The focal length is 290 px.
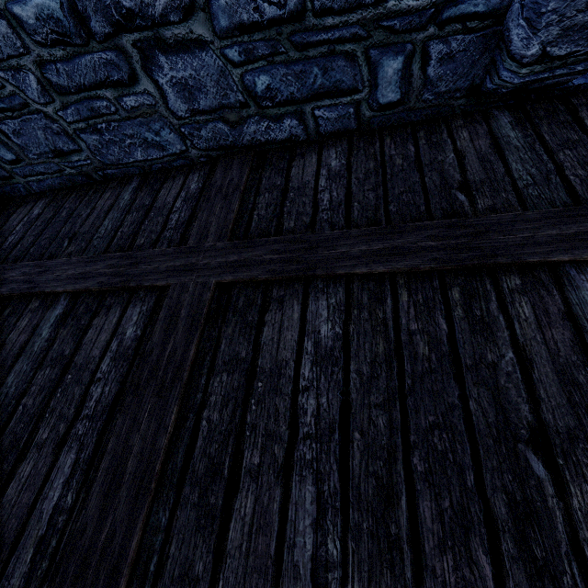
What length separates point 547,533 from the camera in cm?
90

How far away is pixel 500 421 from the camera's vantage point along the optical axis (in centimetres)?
108

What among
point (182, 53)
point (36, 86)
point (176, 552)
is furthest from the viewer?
point (36, 86)

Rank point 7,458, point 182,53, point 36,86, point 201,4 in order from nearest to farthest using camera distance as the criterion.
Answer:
point 7,458 → point 201,4 → point 182,53 → point 36,86

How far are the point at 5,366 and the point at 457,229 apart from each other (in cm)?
283

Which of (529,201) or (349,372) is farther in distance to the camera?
(529,201)

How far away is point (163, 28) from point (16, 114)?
1.63 m

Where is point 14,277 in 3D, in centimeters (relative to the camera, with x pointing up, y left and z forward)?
(14, 224, 236)

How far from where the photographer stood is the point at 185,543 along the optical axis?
112 cm

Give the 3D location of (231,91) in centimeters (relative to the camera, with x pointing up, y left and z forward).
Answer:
(148, 46, 214)

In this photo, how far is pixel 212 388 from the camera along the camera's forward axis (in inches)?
56.6

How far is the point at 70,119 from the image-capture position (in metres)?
2.46

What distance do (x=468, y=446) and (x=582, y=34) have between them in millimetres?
2122

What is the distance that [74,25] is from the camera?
6.26 ft

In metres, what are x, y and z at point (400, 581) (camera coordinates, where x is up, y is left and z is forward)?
(-0.90, -0.33, 0.92)

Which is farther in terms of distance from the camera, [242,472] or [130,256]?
[130,256]

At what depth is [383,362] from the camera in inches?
51.1

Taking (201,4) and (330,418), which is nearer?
(330,418)

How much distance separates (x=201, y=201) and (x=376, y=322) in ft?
5.53

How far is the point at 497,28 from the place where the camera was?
1710mm

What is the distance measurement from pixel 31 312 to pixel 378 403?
2.42 m

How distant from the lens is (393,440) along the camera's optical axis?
3.71 feet

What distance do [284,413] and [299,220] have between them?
1.20m
